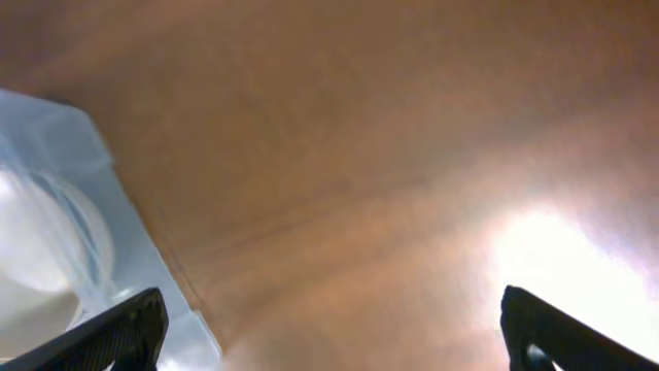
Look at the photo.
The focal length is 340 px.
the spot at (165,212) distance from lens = 39.1 cm
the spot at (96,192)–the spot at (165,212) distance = 8.5 cm
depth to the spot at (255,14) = 35.8 cm
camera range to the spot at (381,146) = 36.4 cm
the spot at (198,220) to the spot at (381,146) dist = 22.6 cm
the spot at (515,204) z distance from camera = 36.0 cm
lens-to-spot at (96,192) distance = 39.0 cm
